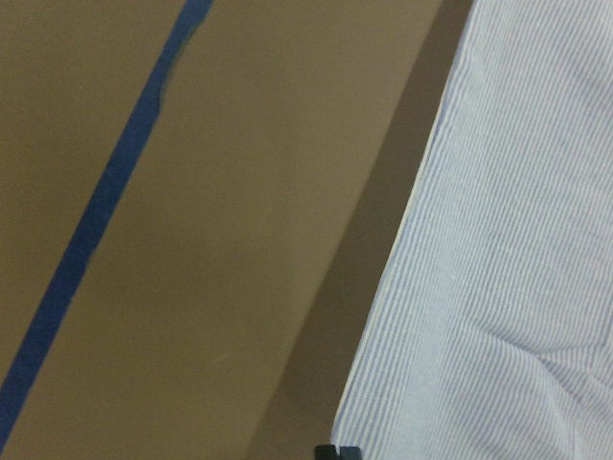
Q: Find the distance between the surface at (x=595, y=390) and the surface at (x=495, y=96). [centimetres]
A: 14.6
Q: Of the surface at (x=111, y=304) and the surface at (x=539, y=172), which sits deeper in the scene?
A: surface at (x=539, y=172)
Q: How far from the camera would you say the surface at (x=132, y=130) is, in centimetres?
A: 17.6
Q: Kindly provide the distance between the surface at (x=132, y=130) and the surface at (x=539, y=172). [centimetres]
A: 18.3
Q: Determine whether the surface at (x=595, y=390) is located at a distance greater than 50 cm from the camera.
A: no
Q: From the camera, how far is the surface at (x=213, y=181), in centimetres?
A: 18.2
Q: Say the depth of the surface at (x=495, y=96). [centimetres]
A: 20.8
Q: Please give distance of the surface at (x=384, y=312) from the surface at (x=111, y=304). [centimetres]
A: 10.5
